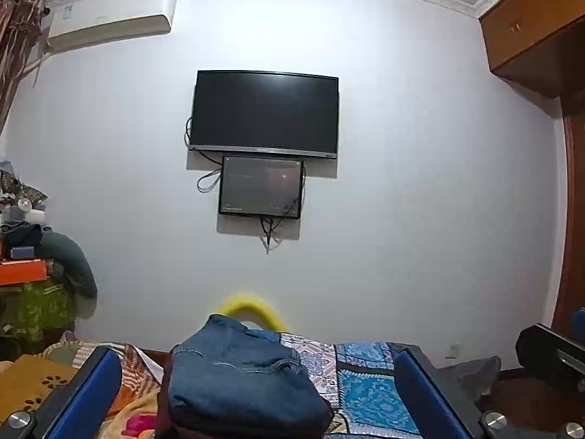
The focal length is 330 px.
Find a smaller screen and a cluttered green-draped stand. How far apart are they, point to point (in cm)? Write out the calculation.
Smaller screen: at (261, 186), depth: about 153.7 cm
Cluttered green-draped stand: at (29, 305), depth: about 126.7 cm
Gap in the image plane: about 122.9 cm
Depth gap = 153.7 - 126.7 = 27.0 cm
Distance = sqrt(gap in the image plane^2 + depth gap^2) = sqrt(122.9^2 + 27.0^2) = 125.8 cm
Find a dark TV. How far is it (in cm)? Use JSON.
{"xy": [265, 113], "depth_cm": 149.0}
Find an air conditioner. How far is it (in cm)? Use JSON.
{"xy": [112, 17], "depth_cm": 133.9}
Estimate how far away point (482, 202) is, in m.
1.57
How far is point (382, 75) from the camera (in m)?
1.50
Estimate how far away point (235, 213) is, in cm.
157.2
